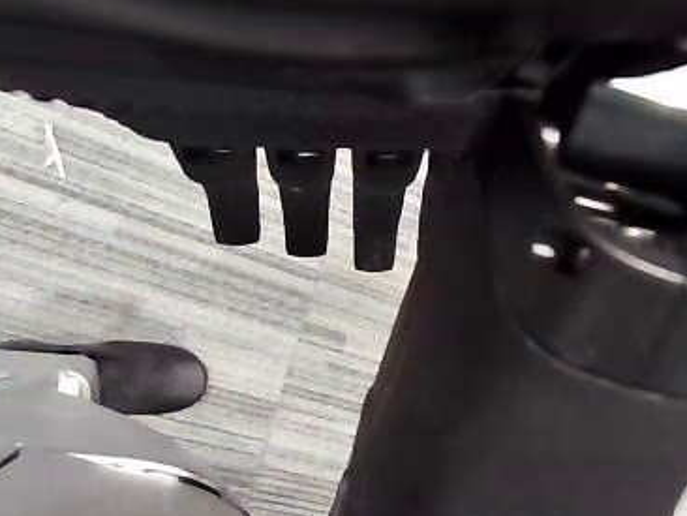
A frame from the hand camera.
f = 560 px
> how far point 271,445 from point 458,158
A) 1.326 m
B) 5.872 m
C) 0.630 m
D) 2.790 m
C)
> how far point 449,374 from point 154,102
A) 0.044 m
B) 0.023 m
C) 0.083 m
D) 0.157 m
A)
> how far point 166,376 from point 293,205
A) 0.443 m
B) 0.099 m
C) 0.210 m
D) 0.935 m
A)
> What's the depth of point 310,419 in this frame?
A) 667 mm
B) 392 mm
A)
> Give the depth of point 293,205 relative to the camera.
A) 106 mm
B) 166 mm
B)
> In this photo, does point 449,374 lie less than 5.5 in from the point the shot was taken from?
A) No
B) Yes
B)
